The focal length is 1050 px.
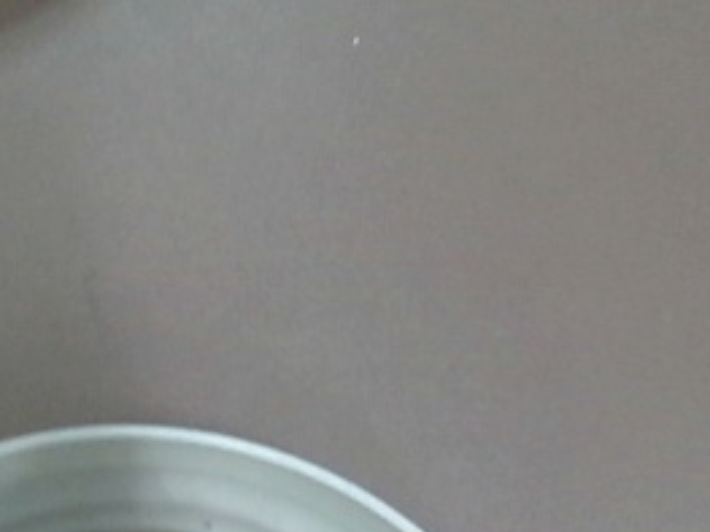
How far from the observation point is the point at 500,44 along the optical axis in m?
0.305

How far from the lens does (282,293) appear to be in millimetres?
269

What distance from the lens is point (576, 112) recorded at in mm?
299

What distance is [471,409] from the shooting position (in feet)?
0.860

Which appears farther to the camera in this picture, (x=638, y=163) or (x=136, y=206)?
(x=638, y=163)

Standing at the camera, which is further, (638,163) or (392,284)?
(638,163)

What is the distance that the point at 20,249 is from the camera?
26.5 centimetres

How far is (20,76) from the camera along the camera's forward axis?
0.933 ft

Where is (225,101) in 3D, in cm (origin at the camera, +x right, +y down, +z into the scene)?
(-3.5, -4.4, 28.8)

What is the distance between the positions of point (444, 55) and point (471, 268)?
0.064 metres

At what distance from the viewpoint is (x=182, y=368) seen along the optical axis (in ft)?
0.844

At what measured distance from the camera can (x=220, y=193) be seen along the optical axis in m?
0.277

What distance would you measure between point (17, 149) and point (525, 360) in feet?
0.469

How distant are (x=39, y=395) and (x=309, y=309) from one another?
7.0 cm

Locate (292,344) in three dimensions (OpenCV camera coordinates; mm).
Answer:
(-16, 20, 263)

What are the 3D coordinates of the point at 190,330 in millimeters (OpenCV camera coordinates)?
(-41, 17, 261)

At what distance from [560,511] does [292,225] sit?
0.100 m

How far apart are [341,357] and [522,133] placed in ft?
0.271

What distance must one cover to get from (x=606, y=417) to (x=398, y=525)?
0.232 feet

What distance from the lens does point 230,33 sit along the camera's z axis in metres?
0.296
